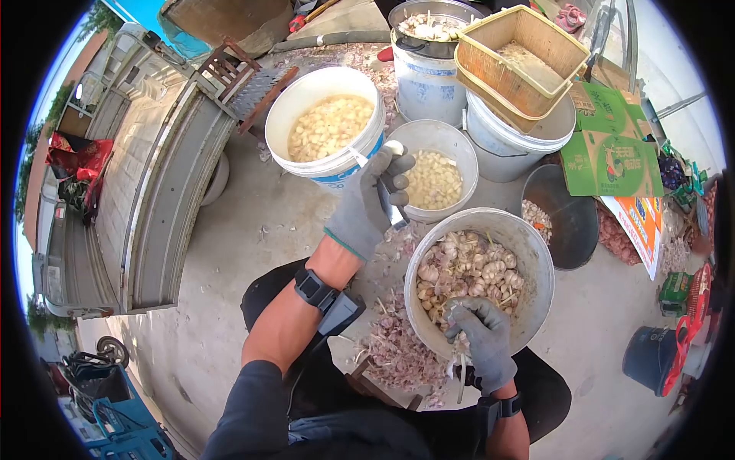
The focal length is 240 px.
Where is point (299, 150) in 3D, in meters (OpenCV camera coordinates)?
(-0.211, -0.226, 0.621)

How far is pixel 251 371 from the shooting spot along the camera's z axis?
230mm

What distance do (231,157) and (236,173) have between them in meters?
0.12

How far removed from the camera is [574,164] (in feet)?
1.40

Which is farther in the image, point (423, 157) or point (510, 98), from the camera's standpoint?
point (423, 157)

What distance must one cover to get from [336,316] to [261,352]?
120mm

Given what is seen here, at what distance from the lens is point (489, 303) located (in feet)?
0.97

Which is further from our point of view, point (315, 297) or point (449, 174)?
point (449, 174)

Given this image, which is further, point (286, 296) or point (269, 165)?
point (269, 165)

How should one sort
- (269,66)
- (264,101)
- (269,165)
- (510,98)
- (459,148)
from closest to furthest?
(510,98), (459,148), (264,101), (269,165), (269,66)

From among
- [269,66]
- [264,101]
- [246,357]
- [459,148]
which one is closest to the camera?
[246,357]

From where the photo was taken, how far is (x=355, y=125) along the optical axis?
0.62 meters

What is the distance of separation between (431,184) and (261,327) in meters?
0.62

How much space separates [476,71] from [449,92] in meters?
0.23

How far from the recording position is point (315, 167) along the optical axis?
1.656 ft

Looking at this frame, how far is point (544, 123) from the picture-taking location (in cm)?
55.5

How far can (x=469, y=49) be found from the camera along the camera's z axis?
33.0cm

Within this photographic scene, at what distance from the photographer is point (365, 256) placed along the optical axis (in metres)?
0.30

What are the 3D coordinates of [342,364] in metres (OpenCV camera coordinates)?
(-0.116, 0.503, 0.769)

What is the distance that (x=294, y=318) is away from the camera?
0.909 ft

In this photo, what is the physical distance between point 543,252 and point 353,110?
2.024ft

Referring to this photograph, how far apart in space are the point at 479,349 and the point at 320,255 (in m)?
0.25

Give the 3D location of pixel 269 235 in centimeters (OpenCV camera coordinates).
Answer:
(-42.2, 2.6, 89.0)
